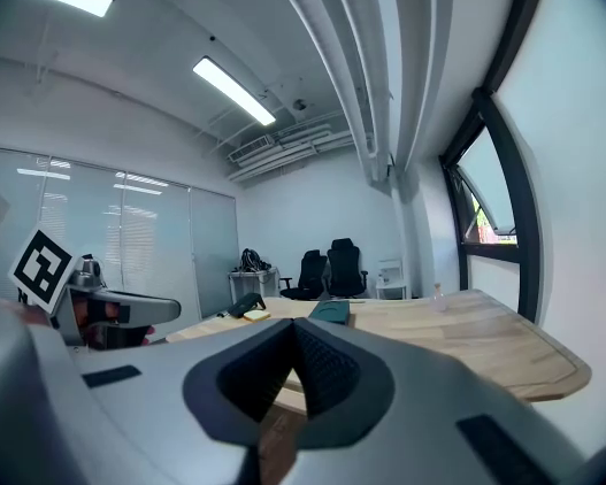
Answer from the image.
**How much is the distance from the point at x=291, y=392 to the box at pixel x=330, y=313 (m)? Digits only.**
0.38

**Along the viewing direction, how far away is the box at pixel x=330, y=313 (m)? Digits only.**
0.69

**What's farther from the viewpoint: the point at x=291, y=392 or the point at x=223, y=104?**
point at x=223, y=104

**The point at x=322, y=214: more than 2 metres from the lens or not?**
Yes.

**So how far away from us is the point at x=415, y=256 in this picture (m)? Digits only.**
2.43

